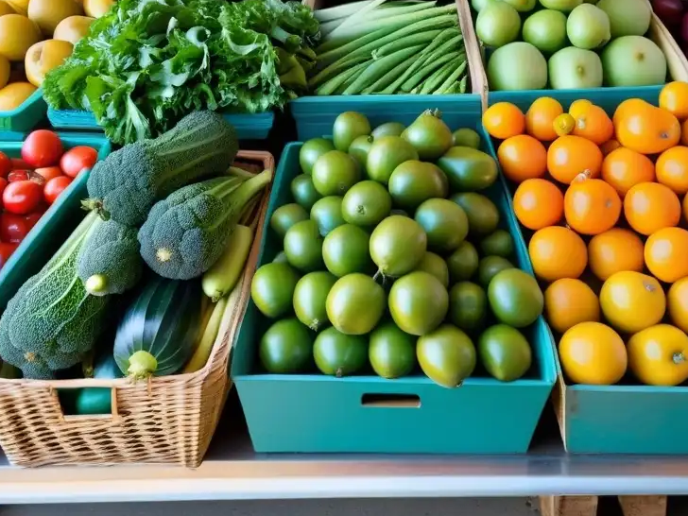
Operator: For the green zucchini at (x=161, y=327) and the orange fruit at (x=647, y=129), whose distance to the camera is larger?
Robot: orange fruit
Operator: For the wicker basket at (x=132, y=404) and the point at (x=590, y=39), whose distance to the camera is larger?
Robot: point at (x=590, y=39)
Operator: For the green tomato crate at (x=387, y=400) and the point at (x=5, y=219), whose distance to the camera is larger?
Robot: point at (x=5, y=219)
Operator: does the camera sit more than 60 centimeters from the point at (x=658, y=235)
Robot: yes
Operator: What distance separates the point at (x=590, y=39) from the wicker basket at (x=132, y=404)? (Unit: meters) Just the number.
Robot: 0.802
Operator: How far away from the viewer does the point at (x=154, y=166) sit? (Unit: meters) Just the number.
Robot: 0.994
